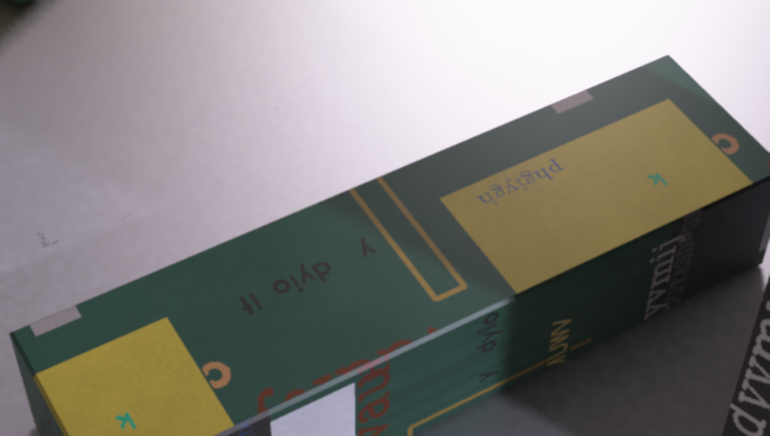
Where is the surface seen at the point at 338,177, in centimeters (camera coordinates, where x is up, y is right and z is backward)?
(1.1, -1.2, -41.3)

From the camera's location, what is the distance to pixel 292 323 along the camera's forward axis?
1.105 ft

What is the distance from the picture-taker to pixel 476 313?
1.113 ft

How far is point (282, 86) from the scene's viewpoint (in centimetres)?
43.5

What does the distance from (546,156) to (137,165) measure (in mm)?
112

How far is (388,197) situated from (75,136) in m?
0.104

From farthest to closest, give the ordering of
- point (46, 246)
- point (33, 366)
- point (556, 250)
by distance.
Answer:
point (46, 246) → point (556, 250) → point (33, 366)

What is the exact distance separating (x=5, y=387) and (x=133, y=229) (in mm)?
55

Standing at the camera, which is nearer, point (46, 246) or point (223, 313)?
point (223, 313)

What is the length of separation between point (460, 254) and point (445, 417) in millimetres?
39

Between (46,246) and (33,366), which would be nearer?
(33,366)

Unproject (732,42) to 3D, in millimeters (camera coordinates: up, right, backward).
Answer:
(50, 98, -449)

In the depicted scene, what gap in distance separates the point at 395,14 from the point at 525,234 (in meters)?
0.122

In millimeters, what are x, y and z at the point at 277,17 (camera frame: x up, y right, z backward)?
(57, -31, -454)

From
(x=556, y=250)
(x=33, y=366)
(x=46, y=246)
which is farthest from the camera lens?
(x=46, y=246)

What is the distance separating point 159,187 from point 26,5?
84mm

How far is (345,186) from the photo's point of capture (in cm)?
41.1

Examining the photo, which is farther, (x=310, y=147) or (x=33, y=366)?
(x=310, y=147)

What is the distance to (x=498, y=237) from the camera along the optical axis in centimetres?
35.3

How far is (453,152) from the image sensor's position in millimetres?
371

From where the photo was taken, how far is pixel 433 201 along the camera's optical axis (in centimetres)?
36.0

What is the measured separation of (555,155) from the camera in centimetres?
37.0

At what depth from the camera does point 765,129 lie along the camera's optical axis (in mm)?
426
